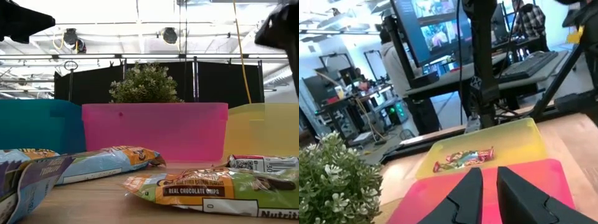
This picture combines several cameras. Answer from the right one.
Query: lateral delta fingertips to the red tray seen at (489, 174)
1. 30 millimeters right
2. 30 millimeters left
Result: 1
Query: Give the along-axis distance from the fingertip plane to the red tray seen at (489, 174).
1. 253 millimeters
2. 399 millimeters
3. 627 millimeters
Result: 1
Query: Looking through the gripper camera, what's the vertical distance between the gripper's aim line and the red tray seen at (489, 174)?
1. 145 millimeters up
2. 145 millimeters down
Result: 2
